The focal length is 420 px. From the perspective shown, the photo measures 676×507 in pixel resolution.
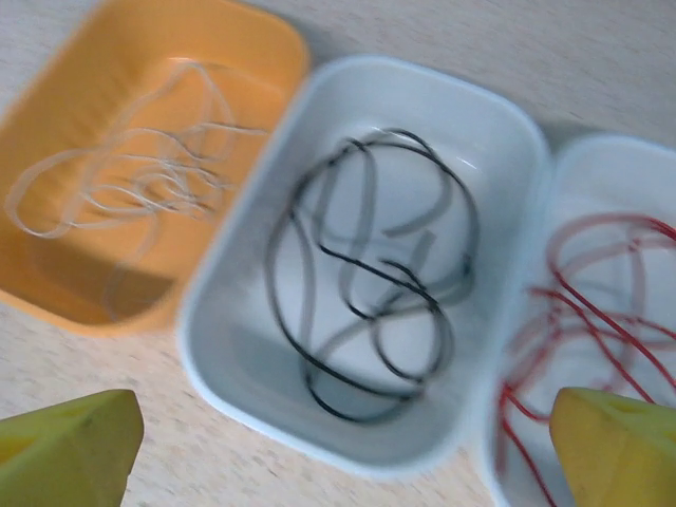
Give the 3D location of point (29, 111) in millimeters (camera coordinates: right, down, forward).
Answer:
(-203, -96, 268)

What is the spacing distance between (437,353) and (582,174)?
0.162 m

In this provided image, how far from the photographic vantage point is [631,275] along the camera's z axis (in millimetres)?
295

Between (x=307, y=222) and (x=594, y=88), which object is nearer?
(x=307, y=222)

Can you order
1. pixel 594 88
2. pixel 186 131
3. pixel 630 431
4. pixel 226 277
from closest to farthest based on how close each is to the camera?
pixel 630 431, pixel 226 277, pixel 186 131, pixel 594 88

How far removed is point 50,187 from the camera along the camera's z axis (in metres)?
0.297

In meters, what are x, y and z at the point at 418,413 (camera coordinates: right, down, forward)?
(0.050, 0.097, 0.258)

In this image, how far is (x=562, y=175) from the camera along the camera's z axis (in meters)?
0.256

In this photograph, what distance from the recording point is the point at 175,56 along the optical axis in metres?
0.343

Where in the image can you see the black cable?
[378, 271]

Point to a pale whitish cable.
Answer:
[137,179]

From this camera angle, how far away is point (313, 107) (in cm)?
27.9

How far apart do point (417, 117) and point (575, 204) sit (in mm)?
136

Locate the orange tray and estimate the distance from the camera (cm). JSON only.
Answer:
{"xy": [243, 52], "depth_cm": 32.5}

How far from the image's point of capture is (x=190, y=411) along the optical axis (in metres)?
0.264

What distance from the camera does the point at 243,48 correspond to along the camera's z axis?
322mm

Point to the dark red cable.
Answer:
[592, 305]

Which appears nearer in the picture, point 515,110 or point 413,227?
point 515,110

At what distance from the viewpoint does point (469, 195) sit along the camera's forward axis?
0.312 m

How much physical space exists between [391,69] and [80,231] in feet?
0.822

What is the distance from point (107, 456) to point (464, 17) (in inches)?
16.92
